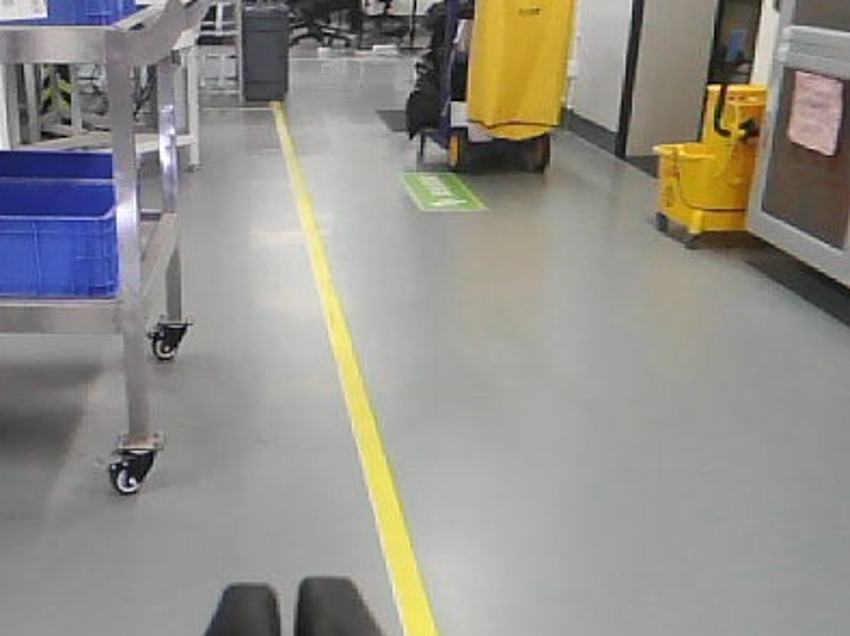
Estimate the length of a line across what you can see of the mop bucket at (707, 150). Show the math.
Real span: about 53.1 cm
Edge pixels: (693, 236), (718, 85)
Apparent span = sqrt((718 - 693)^2 + (236 - 85)^2) = 153 px
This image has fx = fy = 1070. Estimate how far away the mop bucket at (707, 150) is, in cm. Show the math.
Depth = focal length * real span / apparent span = 1070 * 53.1 / 153 = 371.4 cm
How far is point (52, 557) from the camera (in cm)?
192.6
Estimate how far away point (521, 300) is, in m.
3.320
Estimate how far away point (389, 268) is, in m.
3.611
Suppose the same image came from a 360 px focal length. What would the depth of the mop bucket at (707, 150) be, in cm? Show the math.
Depth = focal length * real span / apparent span = 360 * 53.1 / 153 = 124.9 cm
